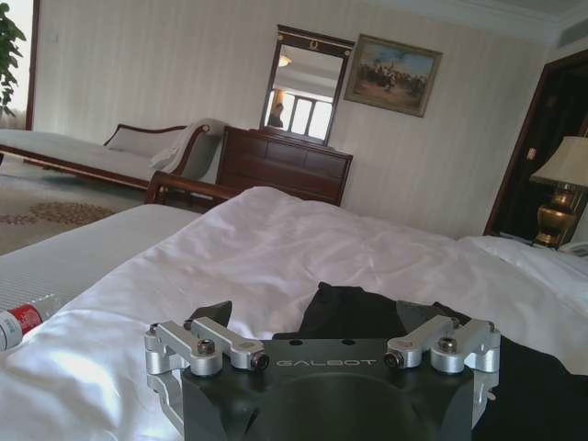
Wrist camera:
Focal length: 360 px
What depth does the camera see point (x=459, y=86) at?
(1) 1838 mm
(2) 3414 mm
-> 2
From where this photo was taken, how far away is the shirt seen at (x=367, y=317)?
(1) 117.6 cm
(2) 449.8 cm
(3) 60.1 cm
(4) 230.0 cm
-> 3
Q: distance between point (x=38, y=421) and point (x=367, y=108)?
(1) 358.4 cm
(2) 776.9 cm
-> 1
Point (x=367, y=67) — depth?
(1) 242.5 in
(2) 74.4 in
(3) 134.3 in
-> 3
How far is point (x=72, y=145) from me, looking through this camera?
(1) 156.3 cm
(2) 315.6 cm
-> 2
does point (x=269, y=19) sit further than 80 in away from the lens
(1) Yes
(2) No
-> 1
